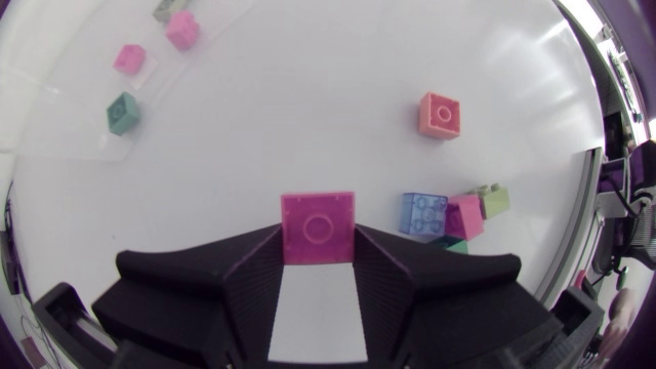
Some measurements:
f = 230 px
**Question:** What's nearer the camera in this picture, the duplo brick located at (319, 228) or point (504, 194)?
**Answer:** The duplo brick located at (319, 228).

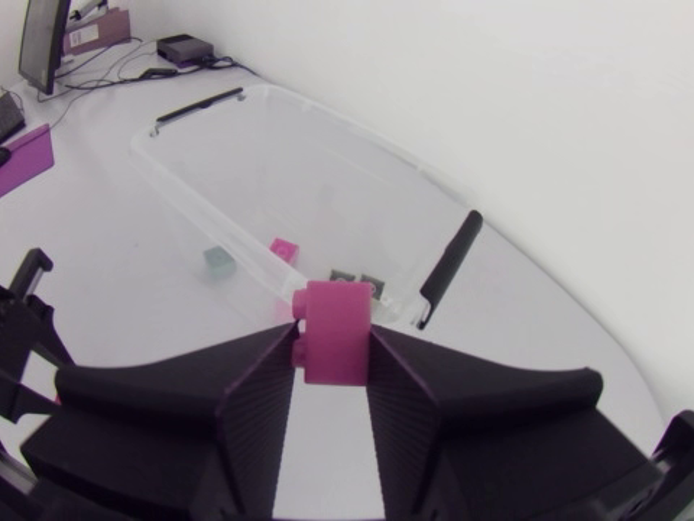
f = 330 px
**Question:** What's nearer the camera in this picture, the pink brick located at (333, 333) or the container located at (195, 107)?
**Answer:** The pink brick.

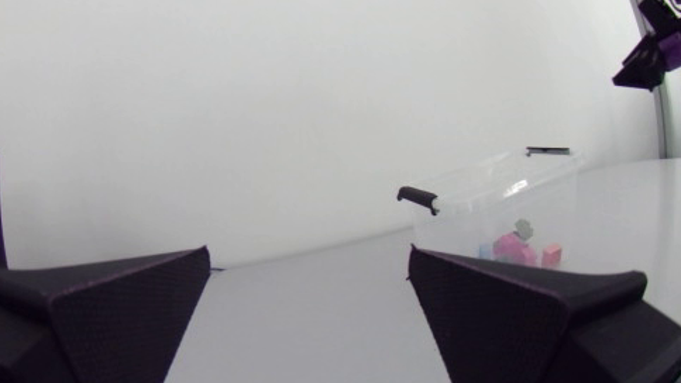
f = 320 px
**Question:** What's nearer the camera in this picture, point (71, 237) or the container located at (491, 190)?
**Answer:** The container located at (491, 190).

